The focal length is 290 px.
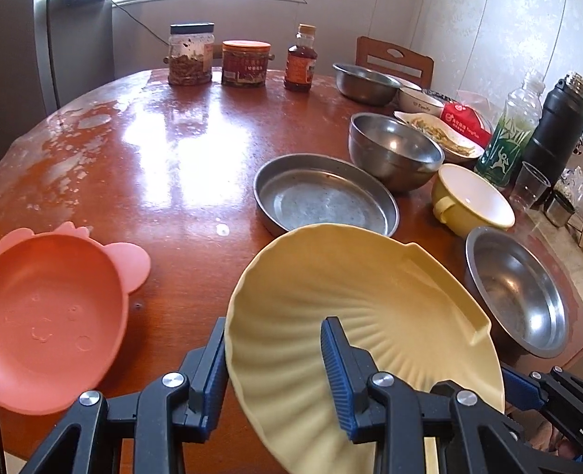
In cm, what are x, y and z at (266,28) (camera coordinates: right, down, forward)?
(-10.7, -101.1, 112.1)

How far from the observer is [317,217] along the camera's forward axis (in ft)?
0.88

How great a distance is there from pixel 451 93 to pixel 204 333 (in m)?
1.40

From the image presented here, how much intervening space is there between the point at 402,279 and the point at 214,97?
0.47m

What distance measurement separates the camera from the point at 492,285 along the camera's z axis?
24.2cm

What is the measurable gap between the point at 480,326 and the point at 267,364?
0.408 ft

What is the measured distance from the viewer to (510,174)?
1.253ft

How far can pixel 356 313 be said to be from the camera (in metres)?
0.15

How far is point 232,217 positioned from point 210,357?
6.78 inches

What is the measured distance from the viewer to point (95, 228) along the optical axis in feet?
0.70

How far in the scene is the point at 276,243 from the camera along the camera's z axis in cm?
14.6

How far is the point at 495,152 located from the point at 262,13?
4.055 feet

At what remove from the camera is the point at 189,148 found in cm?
32.6

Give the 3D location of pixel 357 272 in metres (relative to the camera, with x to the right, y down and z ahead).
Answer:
(0.039, 0.021, 0.166)

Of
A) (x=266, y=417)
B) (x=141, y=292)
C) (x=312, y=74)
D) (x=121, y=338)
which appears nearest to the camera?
(x=266, y=417)

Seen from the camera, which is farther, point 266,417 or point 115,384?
point 115,384

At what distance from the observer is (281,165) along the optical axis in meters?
0.29

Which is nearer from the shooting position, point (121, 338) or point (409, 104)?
point (121, 338)

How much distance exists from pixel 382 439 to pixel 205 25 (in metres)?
0.65

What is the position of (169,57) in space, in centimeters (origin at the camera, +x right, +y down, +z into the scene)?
(-25.3, -38.6, 48.3)

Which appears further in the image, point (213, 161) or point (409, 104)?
point (409, 104)

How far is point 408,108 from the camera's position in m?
0.55

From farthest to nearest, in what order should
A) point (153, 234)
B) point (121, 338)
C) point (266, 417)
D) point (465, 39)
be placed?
1. point (465, 39)
2. point (153, 234)
3. point (121, 338)
4. point (266, 417)
